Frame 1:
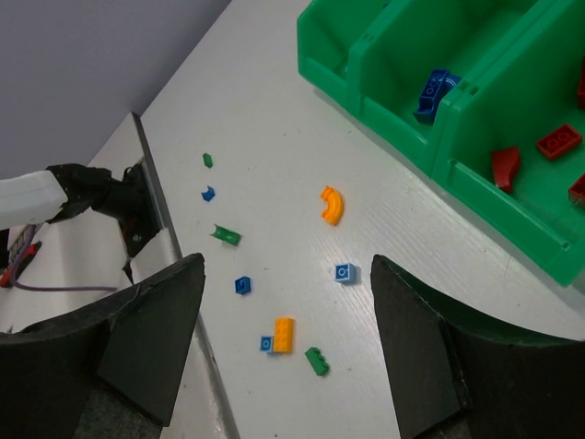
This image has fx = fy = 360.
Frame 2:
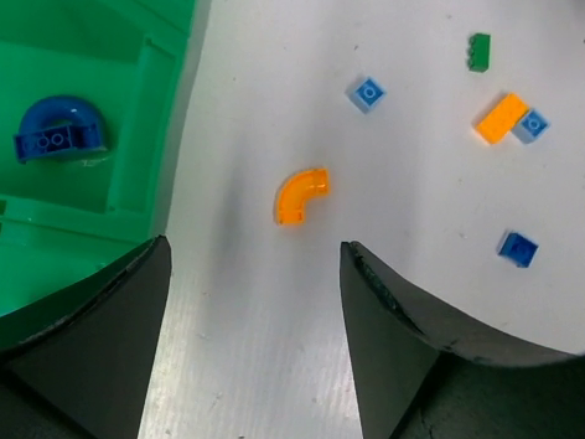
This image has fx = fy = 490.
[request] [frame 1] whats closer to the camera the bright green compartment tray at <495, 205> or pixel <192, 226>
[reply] Of the bright green compartment tray at <495, 205> and pixel <192, 226>, the lower depth value goes to the bright green compartment tray at <495, 205>.
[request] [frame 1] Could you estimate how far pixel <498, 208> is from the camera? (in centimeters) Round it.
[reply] By my estimate, pixel <498, 208> is 24 cm from the camera.
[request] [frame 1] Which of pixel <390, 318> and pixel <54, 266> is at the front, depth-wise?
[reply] Pixel <390, 318> and pixel <54, 266> differ in depth, and the closer of them is pixel <390, 318>.
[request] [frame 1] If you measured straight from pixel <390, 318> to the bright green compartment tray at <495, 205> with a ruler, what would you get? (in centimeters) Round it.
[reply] A straight line from pixel <390, 318> to the bright green compartment tray at <495, 205> would be 17 cm long.
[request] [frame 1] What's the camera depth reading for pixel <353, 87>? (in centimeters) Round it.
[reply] Looking through the camera, pixel <353, 87> is about 35 cm away.
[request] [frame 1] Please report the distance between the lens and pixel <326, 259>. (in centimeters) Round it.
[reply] The photo places pixel <326, 259> at a depth of 36 cm.
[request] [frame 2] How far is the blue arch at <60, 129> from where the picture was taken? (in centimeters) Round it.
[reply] The estimated depth of the blue arch at <60, 129> from the camera is 27 cm.
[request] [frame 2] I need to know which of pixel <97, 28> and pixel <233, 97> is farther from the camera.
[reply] Ranking pixel <97, 28> and pixel <233, 97> by depth, the farther comes out as pixel <233, 97>.
